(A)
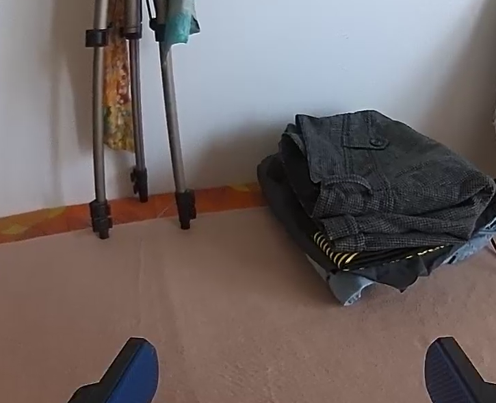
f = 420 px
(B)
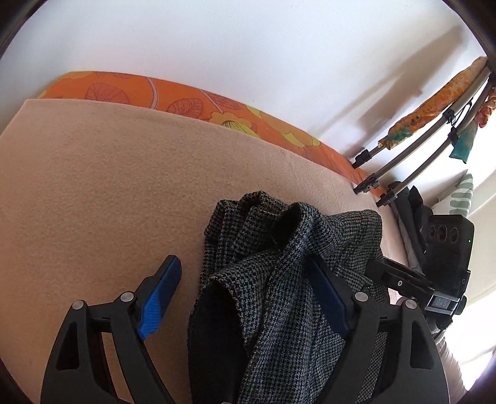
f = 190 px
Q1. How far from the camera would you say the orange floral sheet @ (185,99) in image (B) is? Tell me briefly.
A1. About 22.0 cm from the camera.

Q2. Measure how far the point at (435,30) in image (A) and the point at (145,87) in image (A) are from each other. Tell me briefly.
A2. Around 48.3 cm, point to point.

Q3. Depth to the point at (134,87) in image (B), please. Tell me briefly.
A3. The camera is 18.9 cm from the point at (134,87) in image (B).

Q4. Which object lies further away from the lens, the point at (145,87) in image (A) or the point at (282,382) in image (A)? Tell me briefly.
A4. The point at (145,87) in image (A), it's more distant.

